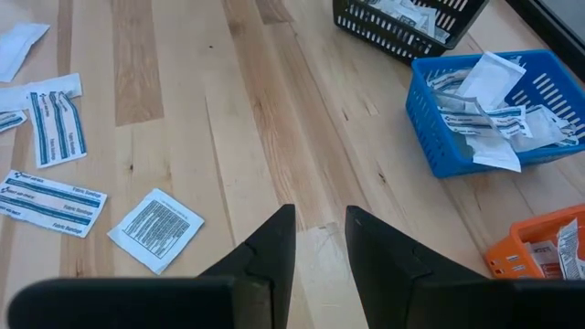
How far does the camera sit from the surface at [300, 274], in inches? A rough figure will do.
The camera is 9 inches from the surface at [300, 274].
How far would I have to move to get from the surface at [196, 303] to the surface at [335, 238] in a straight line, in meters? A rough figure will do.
It comes to 0.22 meters.
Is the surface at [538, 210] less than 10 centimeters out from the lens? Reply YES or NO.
NO
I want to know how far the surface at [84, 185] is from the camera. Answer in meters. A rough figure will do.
Looks like 0.25 meters.
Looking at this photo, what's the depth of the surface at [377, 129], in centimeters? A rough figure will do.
I'd estimate 30 centimeters.
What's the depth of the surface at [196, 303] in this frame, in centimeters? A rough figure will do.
The depth is 4 centimeters.
